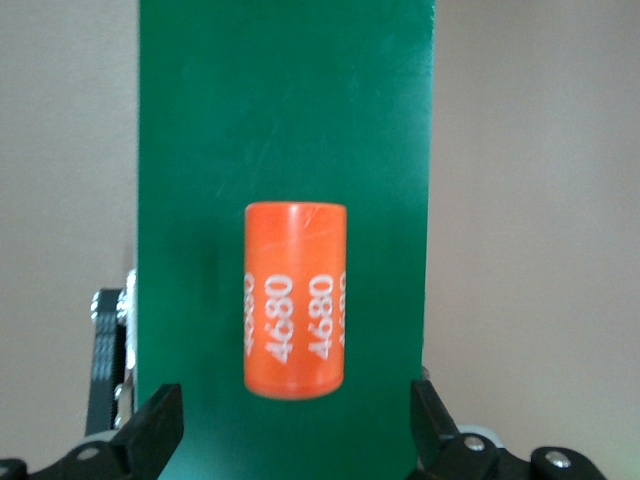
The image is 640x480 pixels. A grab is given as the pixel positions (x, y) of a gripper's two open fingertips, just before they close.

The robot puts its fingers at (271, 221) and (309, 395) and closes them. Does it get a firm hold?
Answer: No

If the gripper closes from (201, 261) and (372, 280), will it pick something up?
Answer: Yes

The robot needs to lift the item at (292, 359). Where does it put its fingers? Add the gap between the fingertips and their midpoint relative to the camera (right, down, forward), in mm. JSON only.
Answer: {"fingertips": [[219, 291], [357, 289]], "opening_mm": 65, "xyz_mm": [-15, 22, 182]}

